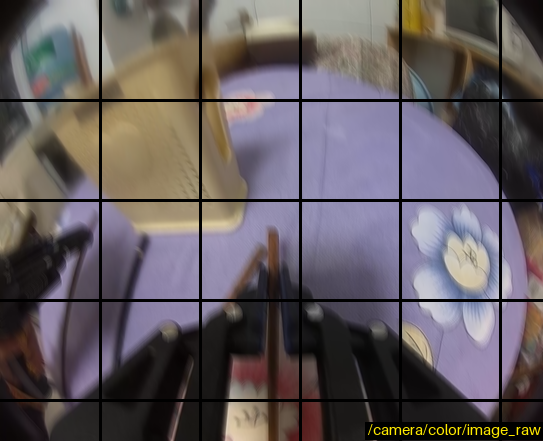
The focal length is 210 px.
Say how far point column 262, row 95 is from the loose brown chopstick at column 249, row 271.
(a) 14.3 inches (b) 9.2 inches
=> a
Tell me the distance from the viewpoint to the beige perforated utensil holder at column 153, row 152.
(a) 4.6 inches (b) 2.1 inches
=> a
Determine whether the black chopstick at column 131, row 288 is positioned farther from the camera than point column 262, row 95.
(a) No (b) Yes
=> a
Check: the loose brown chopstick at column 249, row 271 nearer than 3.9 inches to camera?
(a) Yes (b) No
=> b
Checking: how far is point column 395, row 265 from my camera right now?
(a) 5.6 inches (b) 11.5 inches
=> a
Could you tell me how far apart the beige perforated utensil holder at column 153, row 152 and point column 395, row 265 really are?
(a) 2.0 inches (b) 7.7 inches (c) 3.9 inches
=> b
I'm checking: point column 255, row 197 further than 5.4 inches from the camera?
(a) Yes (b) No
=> a
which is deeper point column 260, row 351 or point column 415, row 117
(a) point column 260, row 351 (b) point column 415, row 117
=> b
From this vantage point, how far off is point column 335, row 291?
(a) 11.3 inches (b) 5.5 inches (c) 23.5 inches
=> b
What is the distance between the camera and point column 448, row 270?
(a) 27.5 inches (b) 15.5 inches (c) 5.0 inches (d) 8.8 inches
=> c
